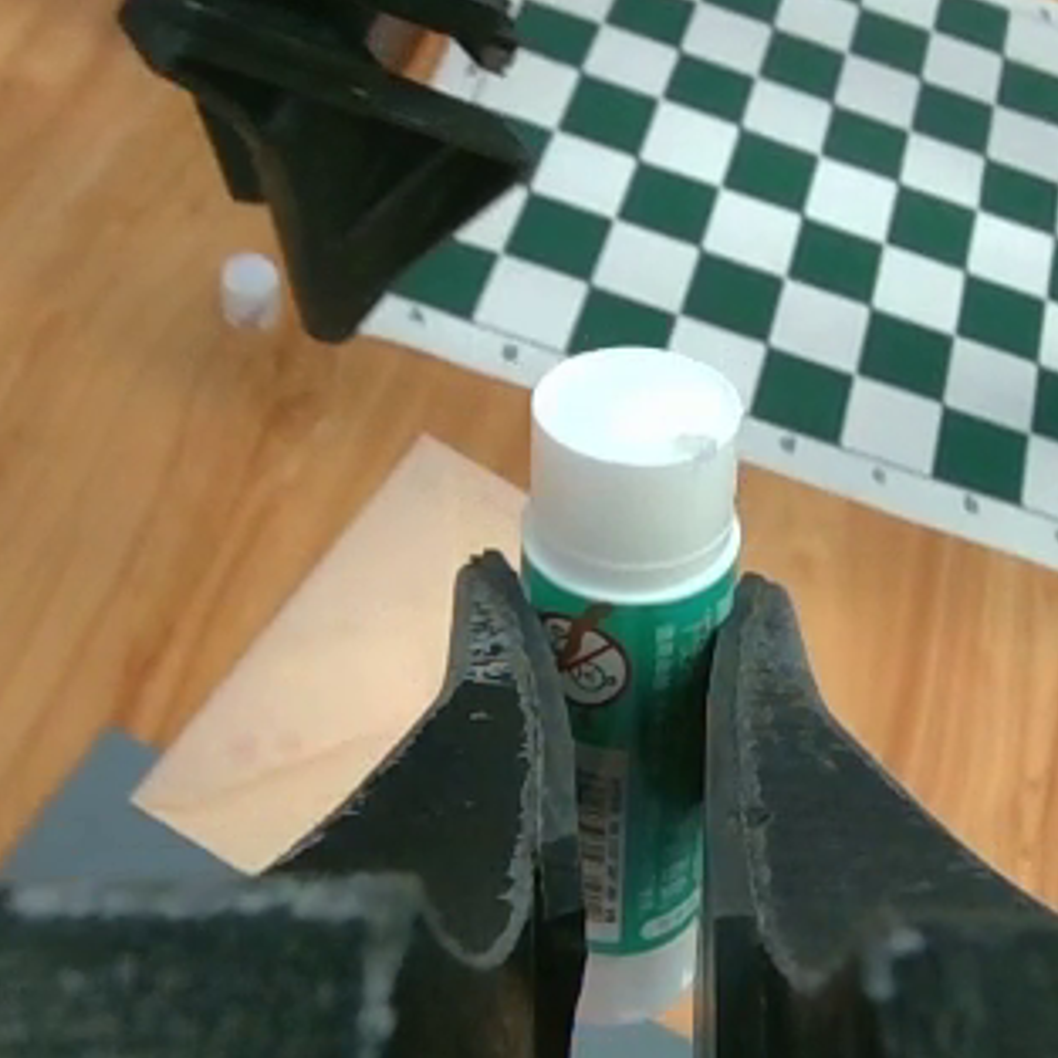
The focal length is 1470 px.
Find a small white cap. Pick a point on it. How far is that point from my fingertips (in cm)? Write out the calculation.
Where the fingertips would meet: pixel (651, 601), depth ~ 14.9 cm
Small white cap: pixel (633, 407), depth ~ 12.0 cm
Ahead = object depth - fingertip depth = 12.0 - 14.9 = -2.9 cm
Right of the fingertips ~ -0.1 cm
Down from the fingertips ~ -1.9 cm
Straight-line distance = sqrt(ahead**2 + right**2 + down**2) = sqrt((-2.9)**2 + (-0.1)**2 + (-1.9)**2) = 3.5 cm
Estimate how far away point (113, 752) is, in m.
0.441
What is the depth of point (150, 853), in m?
0.427
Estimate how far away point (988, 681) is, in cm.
52.4
